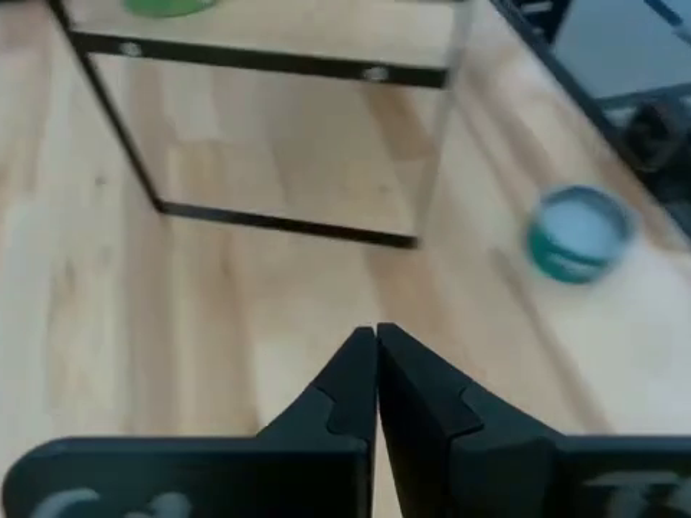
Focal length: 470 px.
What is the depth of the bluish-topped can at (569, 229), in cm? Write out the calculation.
Physical size ≈ 5.9 cm
Edges: (537, 211), (619, 258)
Size in the image = √((619 - 537)² + (258 - 211)²) = 95 px
Depth = focal length · physical size / size in the image = 470 · 5.9 / 95 = 29.2 cm
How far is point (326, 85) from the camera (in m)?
0.44
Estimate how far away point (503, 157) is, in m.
0.39
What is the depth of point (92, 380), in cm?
28.9
